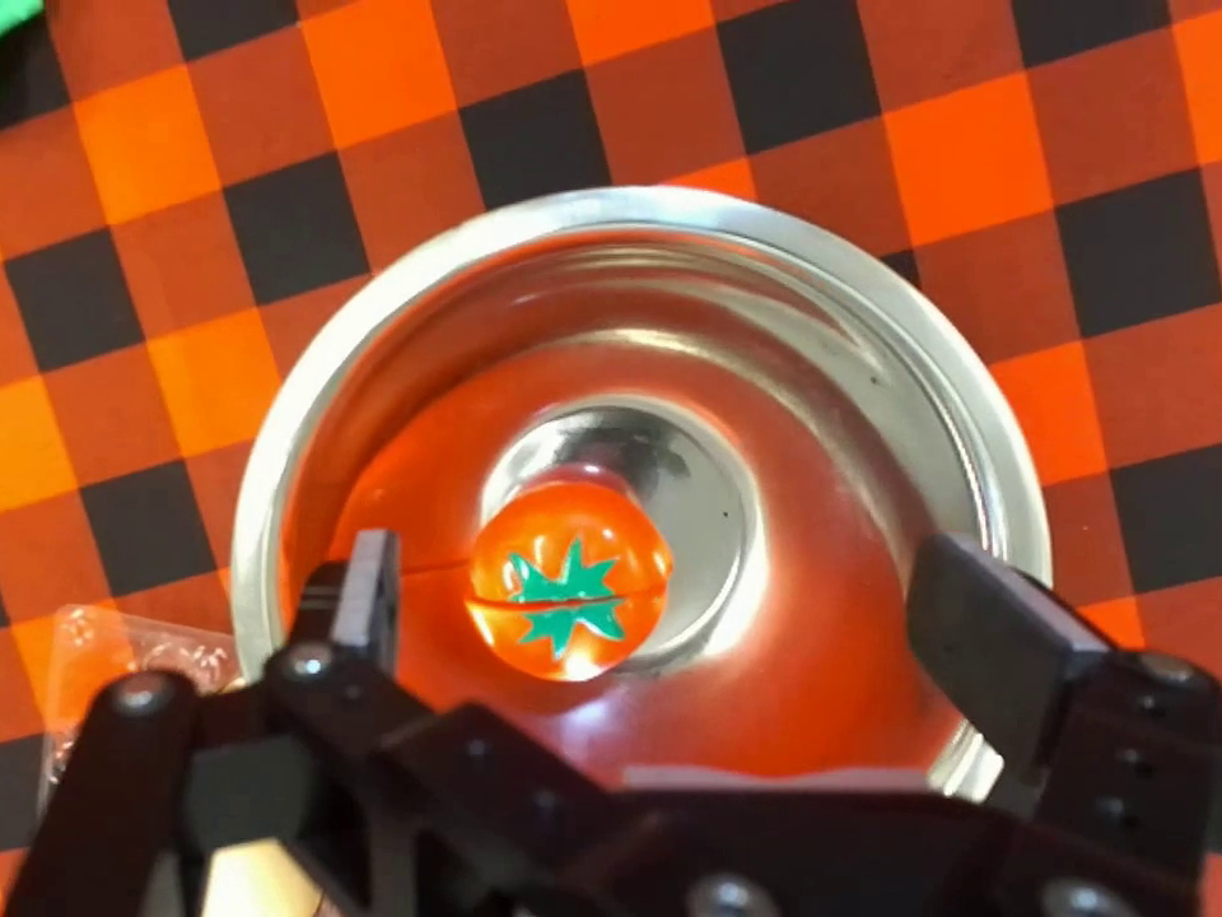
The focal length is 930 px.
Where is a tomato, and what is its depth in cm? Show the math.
Pixel: (572, 558)
Endpoints: (492, 647), (643, 513)
Apparent size = √((643 − 492)² + (647 − 513)²) = 202 px
True size ≈ 5.9 cm
Depth = focal length × true size ÷ apparent size = 930 × 5.9 ÷ 202 = 27.2 cm
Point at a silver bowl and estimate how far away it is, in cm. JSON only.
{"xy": [646, 335], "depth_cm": 26.4}
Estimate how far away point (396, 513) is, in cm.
28.5
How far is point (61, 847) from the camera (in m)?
0.086
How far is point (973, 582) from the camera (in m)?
0.142
